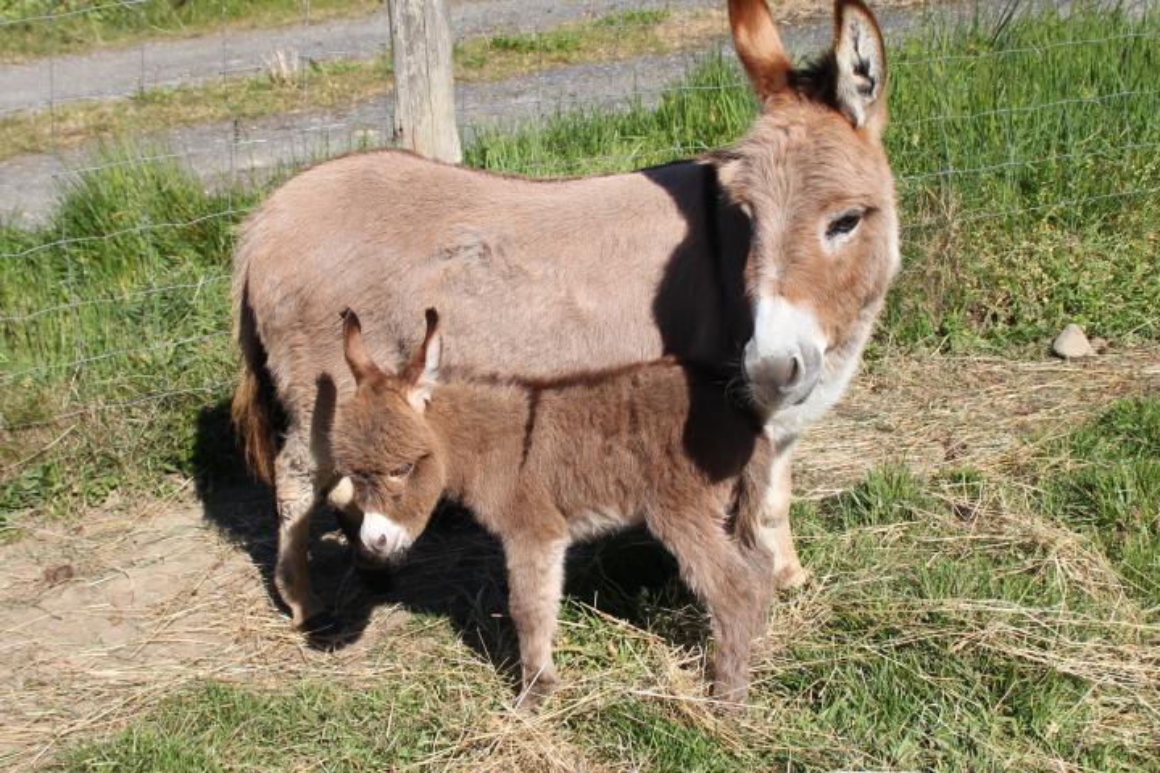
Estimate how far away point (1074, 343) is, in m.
5.35
